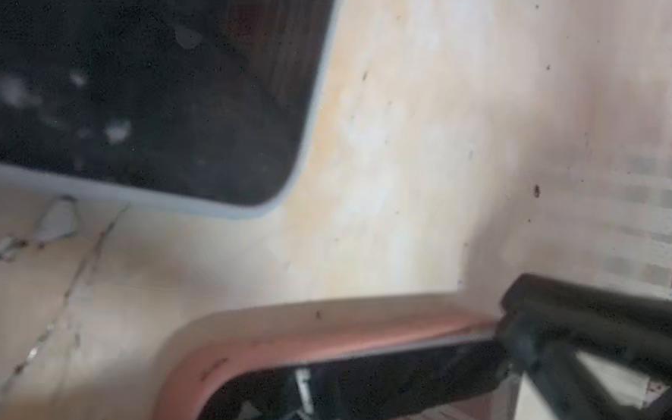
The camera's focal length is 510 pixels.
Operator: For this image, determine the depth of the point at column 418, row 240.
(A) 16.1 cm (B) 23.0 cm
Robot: (A)
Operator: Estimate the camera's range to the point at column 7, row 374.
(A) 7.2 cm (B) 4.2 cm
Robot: (A)
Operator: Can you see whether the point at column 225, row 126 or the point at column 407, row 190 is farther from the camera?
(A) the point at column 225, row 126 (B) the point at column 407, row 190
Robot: (B)
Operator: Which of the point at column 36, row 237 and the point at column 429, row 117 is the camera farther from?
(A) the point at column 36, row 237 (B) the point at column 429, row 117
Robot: (B)
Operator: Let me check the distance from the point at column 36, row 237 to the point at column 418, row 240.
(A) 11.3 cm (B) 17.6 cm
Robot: (A)
